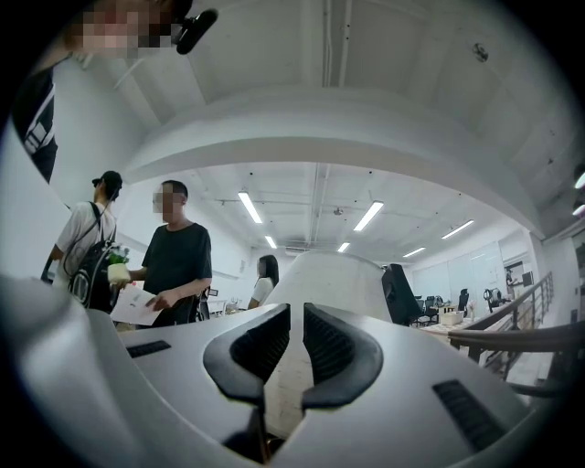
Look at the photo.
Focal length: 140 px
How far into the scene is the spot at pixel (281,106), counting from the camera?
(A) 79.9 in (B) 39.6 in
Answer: B
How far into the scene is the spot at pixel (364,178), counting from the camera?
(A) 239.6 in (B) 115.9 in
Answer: B
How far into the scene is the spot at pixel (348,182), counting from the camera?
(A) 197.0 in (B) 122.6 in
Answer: B
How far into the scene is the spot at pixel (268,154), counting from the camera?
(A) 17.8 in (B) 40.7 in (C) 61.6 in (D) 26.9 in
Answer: B
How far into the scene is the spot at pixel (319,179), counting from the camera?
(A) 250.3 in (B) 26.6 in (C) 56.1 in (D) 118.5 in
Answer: D
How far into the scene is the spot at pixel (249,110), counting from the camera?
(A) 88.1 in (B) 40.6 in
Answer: B
